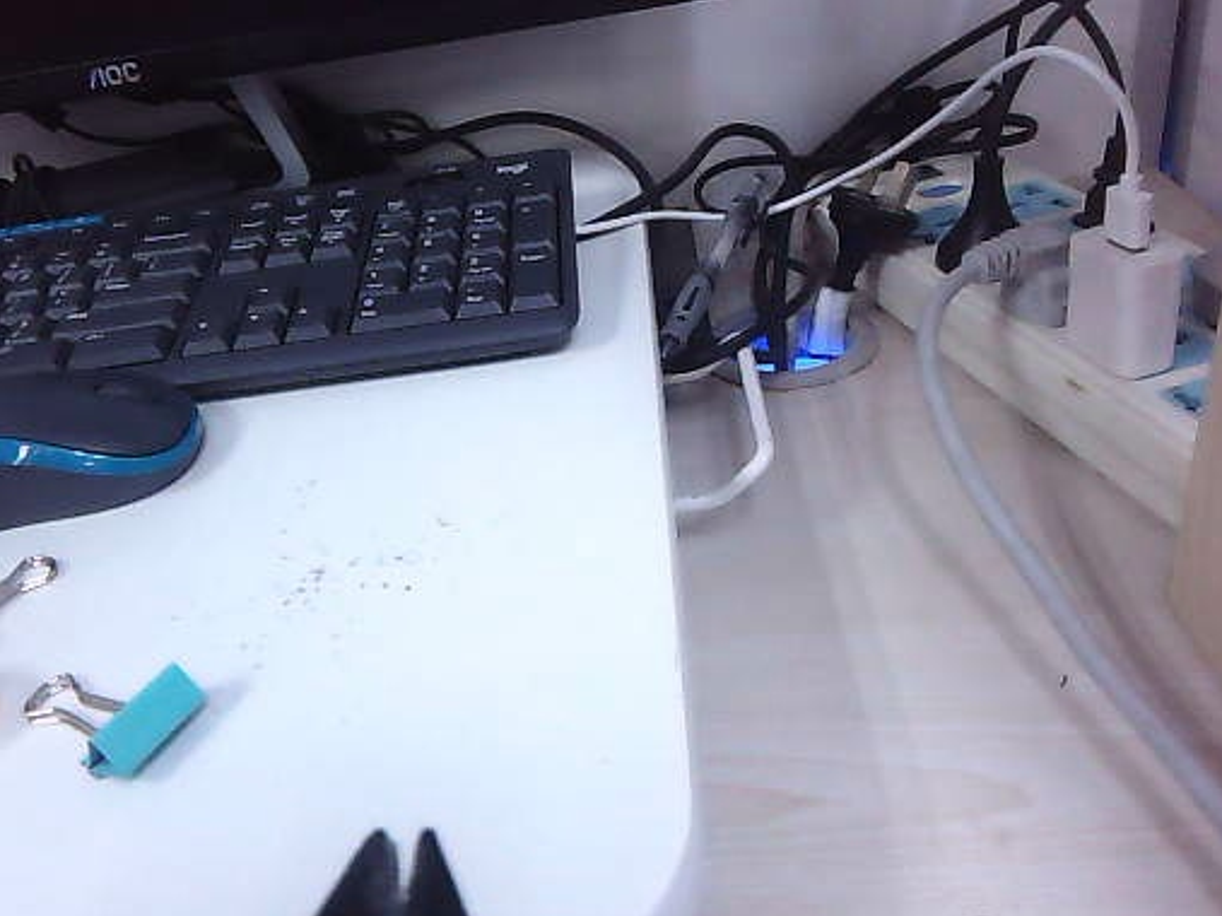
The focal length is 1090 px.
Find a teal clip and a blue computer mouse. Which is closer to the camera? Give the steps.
Teal clip: pixel (169, 700), depth ≈ 25.4 cm
Blue computer mouse: pixel (34, 447), depth ≈ 33.6 cm
Comparison: 25.4 < 33.6
Closer: teal clip
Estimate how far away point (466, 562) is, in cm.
29.7
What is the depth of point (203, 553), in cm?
32.0
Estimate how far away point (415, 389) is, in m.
0.385
